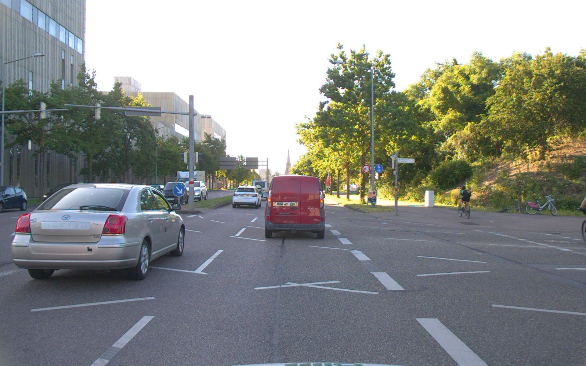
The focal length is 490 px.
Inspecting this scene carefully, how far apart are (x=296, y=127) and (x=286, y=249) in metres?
38.0

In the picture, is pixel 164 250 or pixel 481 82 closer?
pixel 164 250

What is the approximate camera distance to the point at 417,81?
65.0 meters

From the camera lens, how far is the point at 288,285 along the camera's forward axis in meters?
7.37

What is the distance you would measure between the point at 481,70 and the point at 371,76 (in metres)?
17.6

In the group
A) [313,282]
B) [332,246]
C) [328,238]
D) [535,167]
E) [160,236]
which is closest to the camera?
[313,282]

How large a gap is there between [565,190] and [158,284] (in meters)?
31.1

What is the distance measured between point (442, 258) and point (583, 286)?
316 cm

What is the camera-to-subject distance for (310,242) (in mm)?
13132

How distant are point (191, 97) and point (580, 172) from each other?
2604 cm

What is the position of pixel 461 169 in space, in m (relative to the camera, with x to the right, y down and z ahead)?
(14.33, -0.86, 43.03)

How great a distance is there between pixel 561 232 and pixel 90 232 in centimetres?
1705

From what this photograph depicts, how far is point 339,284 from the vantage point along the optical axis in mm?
7400

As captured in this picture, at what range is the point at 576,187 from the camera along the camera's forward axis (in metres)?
32.4

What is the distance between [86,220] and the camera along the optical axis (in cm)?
646

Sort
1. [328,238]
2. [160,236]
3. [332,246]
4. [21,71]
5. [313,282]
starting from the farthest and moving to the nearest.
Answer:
1. [21,71]
2. [328,238]
3. [332,246]
4. [160,236]
5. [313,282]

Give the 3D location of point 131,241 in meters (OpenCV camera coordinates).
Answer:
(-2.34, 0.82, 6.90)

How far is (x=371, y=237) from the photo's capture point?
579 inches

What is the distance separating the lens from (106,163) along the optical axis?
57.5 metres

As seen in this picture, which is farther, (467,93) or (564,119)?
(467,93)

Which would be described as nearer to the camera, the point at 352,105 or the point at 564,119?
the point at 564,119

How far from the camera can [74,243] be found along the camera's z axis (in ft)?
20.9

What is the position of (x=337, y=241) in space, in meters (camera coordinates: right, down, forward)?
(1.07, 1.59, 13.36)
